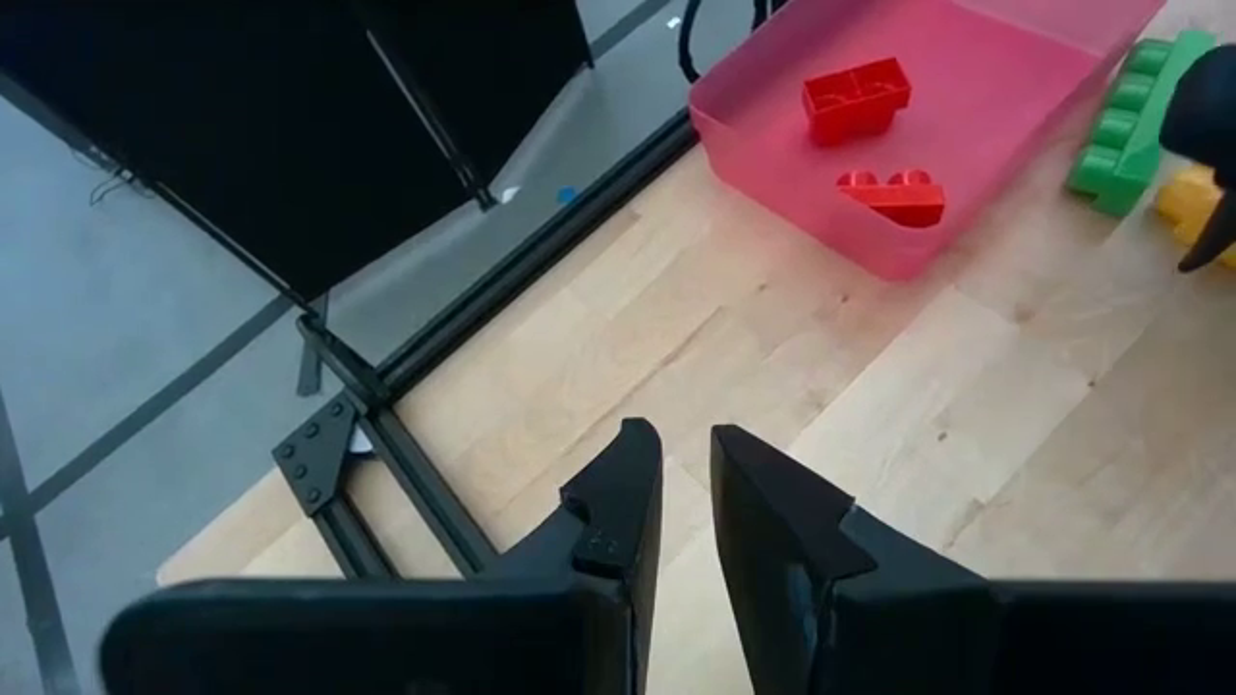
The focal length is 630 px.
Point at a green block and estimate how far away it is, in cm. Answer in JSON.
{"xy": [1113, 172], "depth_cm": 35.8}
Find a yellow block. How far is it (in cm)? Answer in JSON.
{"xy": [1190, 194], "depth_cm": 35.1}
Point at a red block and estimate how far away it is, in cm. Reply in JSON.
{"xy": [856, 97], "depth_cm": 42.0}
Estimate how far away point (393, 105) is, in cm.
142.6
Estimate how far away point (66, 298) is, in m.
2.017
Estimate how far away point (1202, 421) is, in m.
0.314
